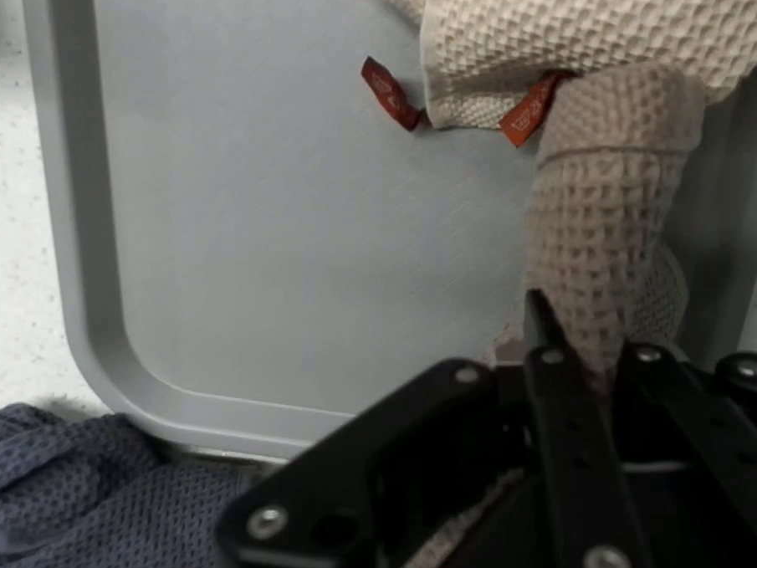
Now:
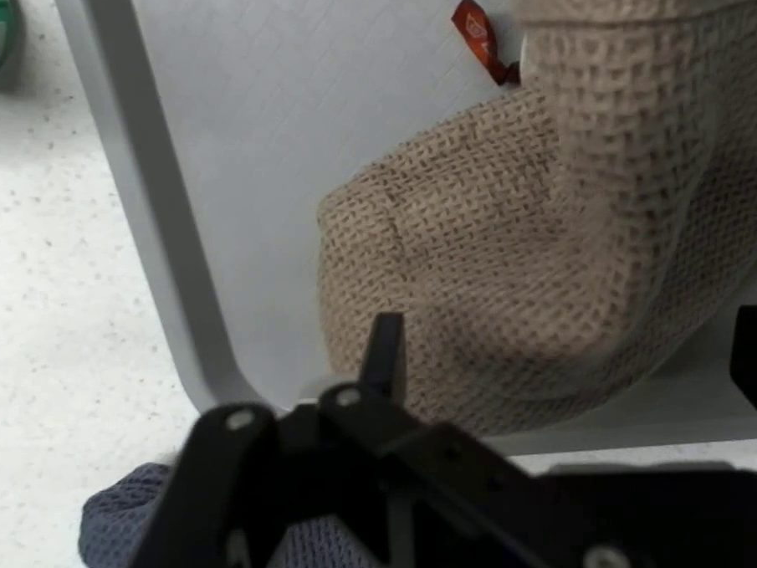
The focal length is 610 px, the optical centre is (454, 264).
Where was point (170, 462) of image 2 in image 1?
[43, 406]
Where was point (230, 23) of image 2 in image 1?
[177, 21]
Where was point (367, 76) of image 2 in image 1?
[292, 97]
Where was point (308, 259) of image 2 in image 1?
[209, 248]
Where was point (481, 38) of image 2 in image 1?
[387, 93]
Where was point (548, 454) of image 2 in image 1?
hidden
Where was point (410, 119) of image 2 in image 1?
[324, 144]
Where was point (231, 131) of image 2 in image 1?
[160, 117]
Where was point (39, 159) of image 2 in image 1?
out of view
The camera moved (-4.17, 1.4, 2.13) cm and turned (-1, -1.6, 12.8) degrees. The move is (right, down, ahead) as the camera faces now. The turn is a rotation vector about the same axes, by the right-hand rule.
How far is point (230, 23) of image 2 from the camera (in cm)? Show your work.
Same point in image 1: (177, 21)
Lens distortion: small
Without the rotation = (177, 21) rotated by (1, 1.6, -12.8) degrees = (148, 77)
Shift in x = 148 - 230 = -82 px
Pixels from centre = 148 - 454 = -306 px
Depth = (focal length * move right - pixels from centre * move ahead) / shift = (610 * (-4.17) - (-306) * 2.13) / (-82) = (-2543.7 - (-651.78)) / (-82) = -1891.92 / (-82) = 23.1 cm
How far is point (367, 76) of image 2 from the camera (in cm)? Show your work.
Same point in image 1: (292, 97)
Lens distortion: small
Without the rotation = (292, 97) rotated by (1, 1.6, -12.8) degrees = (275, 125)
Shift in x = 275 - 367 = -92 px
Pixels from centre = 275 - 454 = -179 px
Depth = (focal length * move right - pixels from centre * move ahead) / shift = (610 * (-4.17) - (-179) * 2.13) / (-92) = (-2543.7 - (-381.27)) / (-92) = -2162.43 / (-92) = 23.5 cm
